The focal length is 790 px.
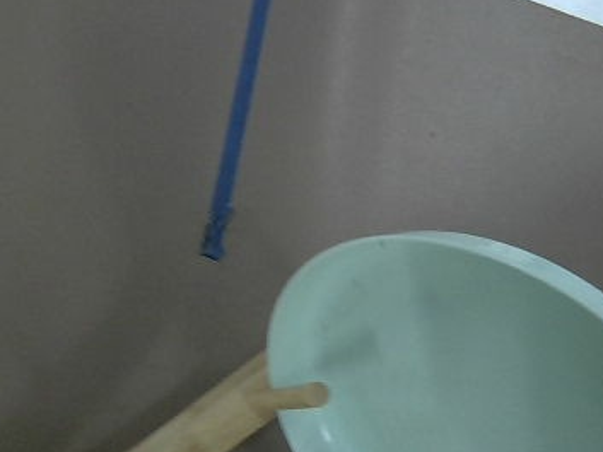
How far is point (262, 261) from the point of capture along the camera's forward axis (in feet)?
1.44

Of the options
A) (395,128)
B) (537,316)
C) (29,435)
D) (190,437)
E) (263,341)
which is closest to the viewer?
(537,316)

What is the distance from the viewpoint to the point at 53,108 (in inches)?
16.86

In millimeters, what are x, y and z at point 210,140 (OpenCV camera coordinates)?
(-50, -47, 447)

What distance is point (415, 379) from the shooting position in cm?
32.1

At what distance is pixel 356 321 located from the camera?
31.5 centimetres

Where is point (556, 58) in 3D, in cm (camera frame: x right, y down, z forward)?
(17.2, -11.3, 52.9)

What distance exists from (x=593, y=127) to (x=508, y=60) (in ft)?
0.25

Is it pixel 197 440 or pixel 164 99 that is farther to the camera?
pixel 164 99

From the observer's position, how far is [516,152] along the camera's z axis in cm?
50.4

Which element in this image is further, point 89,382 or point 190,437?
point 89,382

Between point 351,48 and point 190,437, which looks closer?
point 190,437

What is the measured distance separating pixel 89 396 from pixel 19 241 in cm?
8.5

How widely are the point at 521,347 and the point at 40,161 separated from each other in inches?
10.45

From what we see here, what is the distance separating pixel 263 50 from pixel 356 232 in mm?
120

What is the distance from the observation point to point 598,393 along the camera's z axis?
10.62 inches

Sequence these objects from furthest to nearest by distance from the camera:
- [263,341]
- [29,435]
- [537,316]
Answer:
[263,341]
[29,435]
[537,316]

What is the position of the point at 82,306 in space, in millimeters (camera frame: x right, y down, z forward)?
(-110, 41, 408)

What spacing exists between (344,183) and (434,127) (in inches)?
2.89

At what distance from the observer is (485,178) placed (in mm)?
493

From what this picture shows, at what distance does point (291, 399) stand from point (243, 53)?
0.23 metres

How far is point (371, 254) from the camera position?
0.28 meters

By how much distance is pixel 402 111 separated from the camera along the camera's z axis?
0.49m
